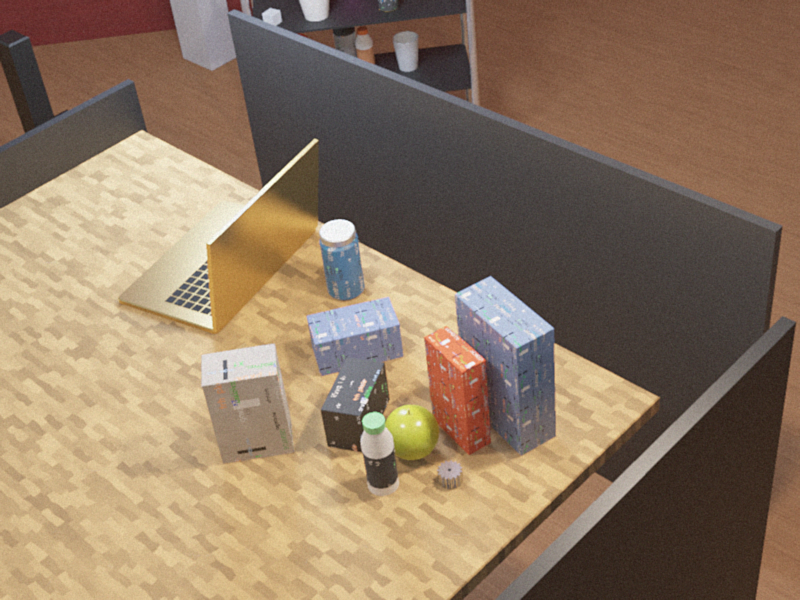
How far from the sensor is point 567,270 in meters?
2.299

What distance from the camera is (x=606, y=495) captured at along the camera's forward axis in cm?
139.3

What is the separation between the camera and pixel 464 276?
2.545 m

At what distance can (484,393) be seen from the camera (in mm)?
1734

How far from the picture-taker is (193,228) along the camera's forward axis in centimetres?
227.1

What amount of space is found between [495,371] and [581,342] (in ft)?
2.256

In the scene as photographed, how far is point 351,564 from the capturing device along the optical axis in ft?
5.437

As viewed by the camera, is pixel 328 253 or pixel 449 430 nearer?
pixel 449 430

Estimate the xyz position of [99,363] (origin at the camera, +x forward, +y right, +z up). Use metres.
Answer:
(2.023, -0.494, -0.104)

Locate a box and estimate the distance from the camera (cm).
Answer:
(247, 403), 175.1 cm

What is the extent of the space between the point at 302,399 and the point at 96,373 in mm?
357

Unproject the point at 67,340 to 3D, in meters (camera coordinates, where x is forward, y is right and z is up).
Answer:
(2.076, -0.561, -0.068)

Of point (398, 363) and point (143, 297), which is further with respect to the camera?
point (143, 297)

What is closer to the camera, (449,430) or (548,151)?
(449,430)

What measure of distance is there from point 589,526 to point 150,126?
109.96 inches

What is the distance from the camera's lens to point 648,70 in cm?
382.2

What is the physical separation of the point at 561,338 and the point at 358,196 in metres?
0.562

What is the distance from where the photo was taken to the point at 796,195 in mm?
3258
